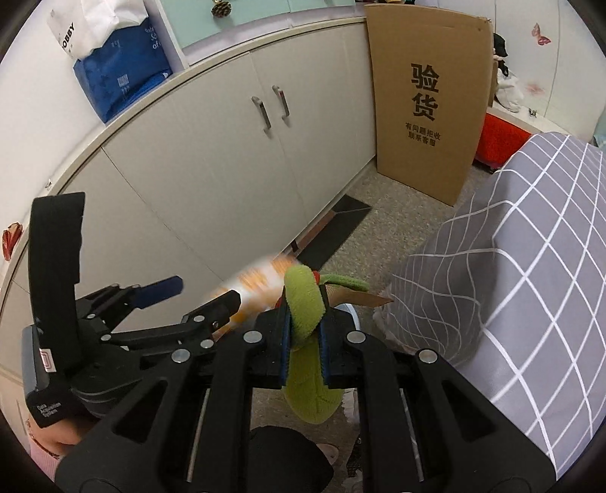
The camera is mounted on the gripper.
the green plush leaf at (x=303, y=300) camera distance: 3.7 inches.
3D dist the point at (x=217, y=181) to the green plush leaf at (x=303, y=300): 20.2 inches.
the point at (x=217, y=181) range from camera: 21.1 inches.
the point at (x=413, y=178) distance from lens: 38.8 inches.
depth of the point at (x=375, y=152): 42.6 inches.
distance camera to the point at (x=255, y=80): 18.2 inches.
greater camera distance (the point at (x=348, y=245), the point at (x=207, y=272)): The point at (x=348, y=245).
